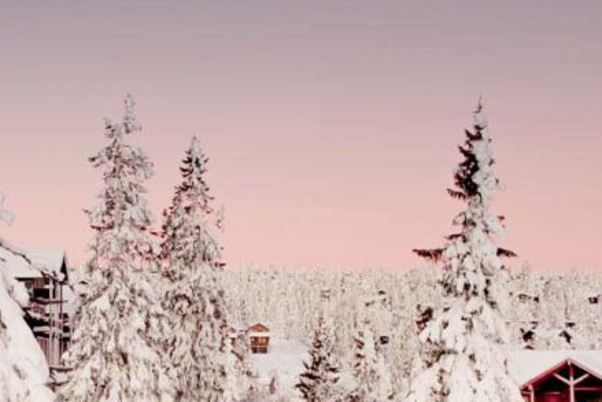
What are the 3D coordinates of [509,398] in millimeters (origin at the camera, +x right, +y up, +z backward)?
(6501, -6236, -33198)

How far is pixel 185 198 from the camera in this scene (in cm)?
4932

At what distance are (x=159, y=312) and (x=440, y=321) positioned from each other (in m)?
15.4

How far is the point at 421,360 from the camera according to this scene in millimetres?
34711

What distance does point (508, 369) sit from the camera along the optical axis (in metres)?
33.7

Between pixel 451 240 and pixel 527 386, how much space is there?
23.4 metres

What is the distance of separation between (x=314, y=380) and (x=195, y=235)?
19553 millimetres

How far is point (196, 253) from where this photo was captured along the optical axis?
160 feet

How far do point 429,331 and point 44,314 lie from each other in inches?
1506

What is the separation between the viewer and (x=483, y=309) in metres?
33.4

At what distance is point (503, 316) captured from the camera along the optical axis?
3369 cm

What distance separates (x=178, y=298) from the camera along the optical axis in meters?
48.6

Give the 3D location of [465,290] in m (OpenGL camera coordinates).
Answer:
(5.17, -2.86, -33.59)

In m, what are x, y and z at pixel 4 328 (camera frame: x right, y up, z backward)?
(-5.68, -2.44, -19.26)

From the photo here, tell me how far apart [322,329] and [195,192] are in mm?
17303

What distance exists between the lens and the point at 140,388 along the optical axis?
4277cm

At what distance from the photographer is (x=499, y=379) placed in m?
33.1
